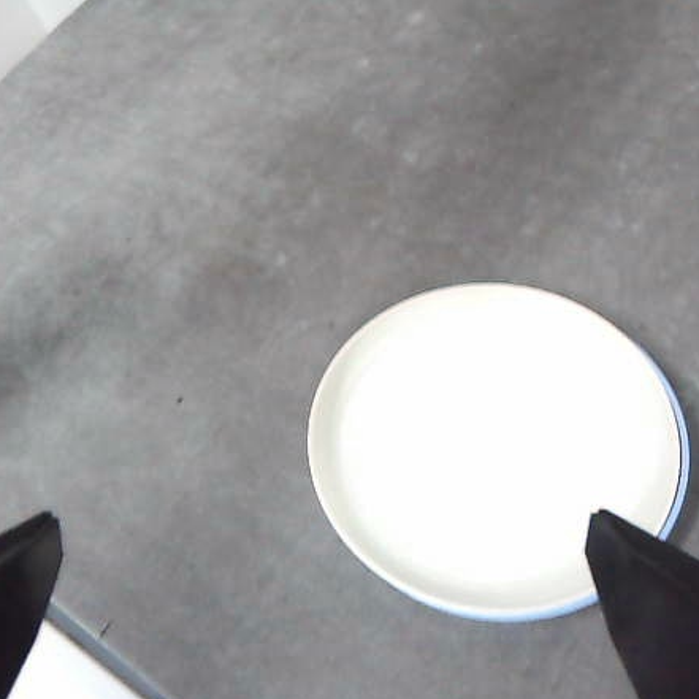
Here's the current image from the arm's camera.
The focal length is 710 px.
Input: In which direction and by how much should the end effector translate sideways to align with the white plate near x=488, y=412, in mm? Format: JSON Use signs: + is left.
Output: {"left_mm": -100}
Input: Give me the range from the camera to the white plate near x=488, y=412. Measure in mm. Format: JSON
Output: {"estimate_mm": 435}
